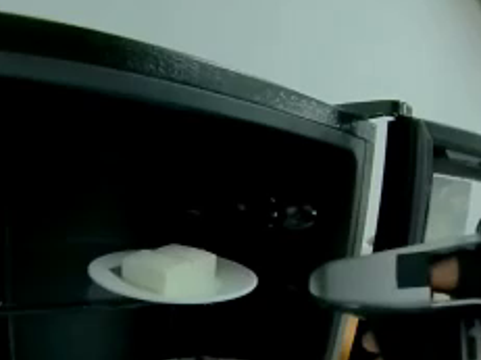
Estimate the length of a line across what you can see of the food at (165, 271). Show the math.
Real size ≈ 8.5 cm
Opposite edges: (121, 271), (215, 271)
Size in the image = 215 − 121 = 94 px
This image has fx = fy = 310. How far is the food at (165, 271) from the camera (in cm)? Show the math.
Depth = focal length × real size / size in the image = 310 × 8.5 / 94 = 28.0 cm
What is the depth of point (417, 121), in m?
0.237
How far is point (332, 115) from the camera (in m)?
0.249
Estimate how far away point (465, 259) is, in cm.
12.7
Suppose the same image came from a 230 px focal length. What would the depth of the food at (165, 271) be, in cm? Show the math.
Depth = focal length × real size / size in the image = 230 × 8.5 / 94 = 20.8 cm
